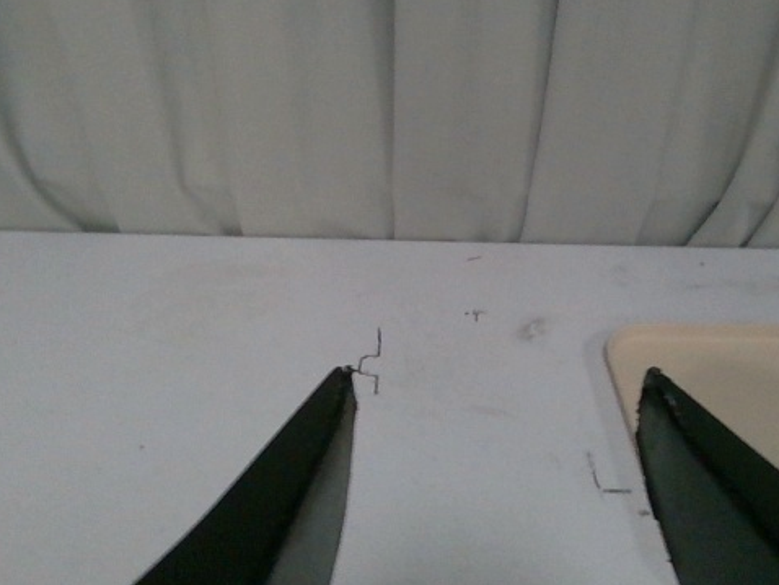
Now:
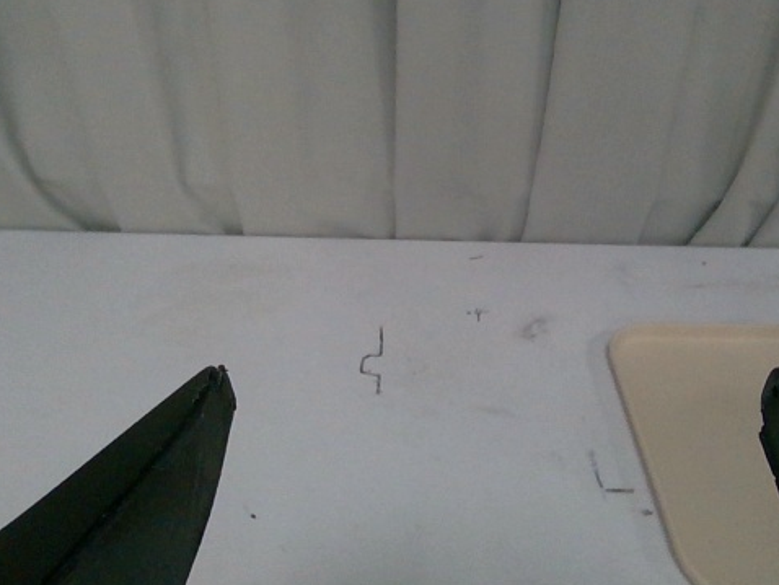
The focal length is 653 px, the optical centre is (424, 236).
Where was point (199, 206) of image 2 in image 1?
[198, 206]
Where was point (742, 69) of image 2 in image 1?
[739, 69]
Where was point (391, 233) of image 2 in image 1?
[390, 234]
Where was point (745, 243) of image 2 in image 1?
[743, 244]
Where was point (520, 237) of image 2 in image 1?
[518, 237]
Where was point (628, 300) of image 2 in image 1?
[626, 300]
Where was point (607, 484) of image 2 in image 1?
[604, 485]
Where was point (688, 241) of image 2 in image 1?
[686, 242]
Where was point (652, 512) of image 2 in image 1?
[649, 513]
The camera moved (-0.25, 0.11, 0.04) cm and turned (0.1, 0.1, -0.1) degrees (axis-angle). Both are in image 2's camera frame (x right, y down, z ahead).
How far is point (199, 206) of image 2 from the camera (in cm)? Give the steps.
Match in image 1: (198, 206)
Lens distortion: small
With the camera's turn undone = (198, 206) rotated by (-0.1, -0.1, 0.1) degrees = (197, 207)
Parallax in x = 197 - 199 = -2 px, too small to triangulate
Depth ~ 59.9 cm
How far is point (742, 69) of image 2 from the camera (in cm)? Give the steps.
Match in image 1: (739, 69)
Lens distortion: small
With the camera's turn undone = (739, 69) rotated by (-0.1, -0.1, 0.1) degrees = (738, 71)
Parallax in x = 738 - 742 = -4 px, too small to triangulate
Depth ~ 50.9 cm
